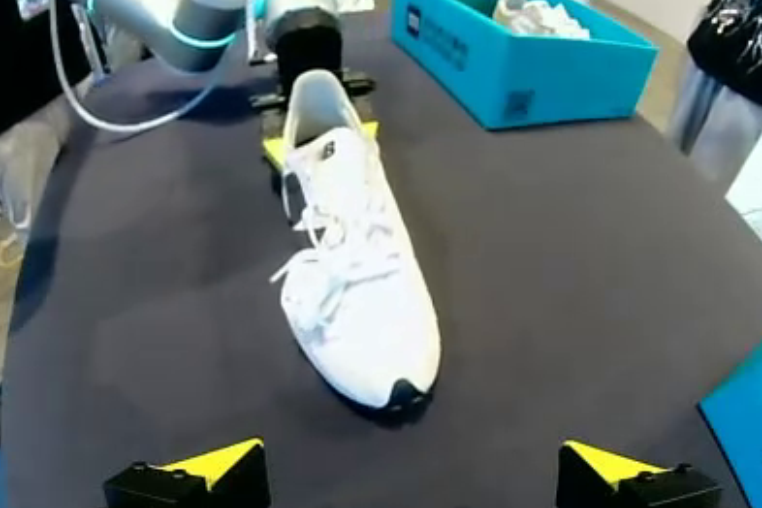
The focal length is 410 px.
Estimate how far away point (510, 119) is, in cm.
49.2
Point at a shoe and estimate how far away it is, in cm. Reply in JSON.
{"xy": [355, 299], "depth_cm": 25.6}
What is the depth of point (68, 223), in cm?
37.4
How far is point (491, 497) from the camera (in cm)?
26.1
